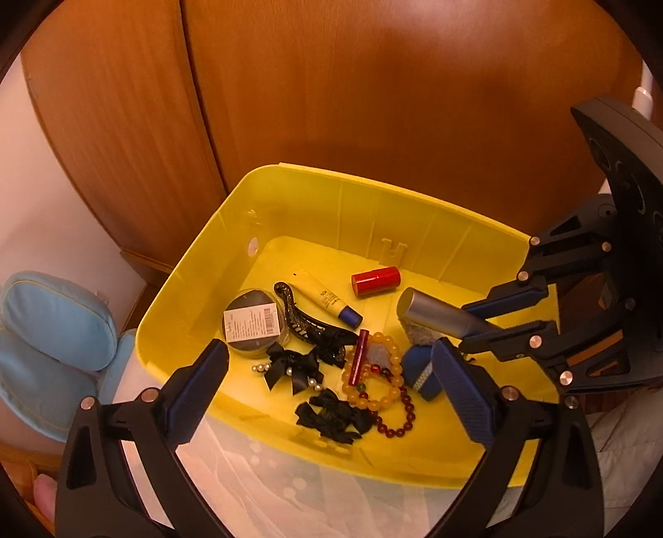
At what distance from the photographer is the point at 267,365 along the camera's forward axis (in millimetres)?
230

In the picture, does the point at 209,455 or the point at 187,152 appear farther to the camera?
the point at 187,152

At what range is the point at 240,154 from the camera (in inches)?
13.62

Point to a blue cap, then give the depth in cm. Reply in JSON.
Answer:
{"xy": [351, 317], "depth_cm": 26.5}

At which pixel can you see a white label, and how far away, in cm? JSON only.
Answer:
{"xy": [255, 323], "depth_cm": 25.4}

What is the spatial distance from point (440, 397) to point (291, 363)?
16.3 centimetres

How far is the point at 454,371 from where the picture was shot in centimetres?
8.4

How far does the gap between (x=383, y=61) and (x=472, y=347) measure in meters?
0.27

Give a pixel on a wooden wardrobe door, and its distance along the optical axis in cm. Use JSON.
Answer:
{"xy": [373, 104], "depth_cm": 23.5}

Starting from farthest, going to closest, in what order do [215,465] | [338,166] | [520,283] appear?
[338,166]
[215,465]
[520,283]

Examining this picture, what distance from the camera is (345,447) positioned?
0.600ft

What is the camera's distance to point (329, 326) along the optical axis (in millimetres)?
250

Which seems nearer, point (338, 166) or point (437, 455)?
point (437, 455)

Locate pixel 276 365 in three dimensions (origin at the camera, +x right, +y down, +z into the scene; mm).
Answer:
(-50, 90, 228)

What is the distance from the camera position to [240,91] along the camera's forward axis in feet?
0.83

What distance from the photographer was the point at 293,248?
336 mm

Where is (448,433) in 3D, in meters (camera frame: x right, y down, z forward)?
(0.128, 0.172, 0.209)

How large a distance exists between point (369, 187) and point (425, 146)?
10.4 cm

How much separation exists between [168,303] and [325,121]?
0.860ft

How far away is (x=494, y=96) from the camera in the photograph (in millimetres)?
175

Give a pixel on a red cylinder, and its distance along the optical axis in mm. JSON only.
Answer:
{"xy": [376, 280], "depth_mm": 282}
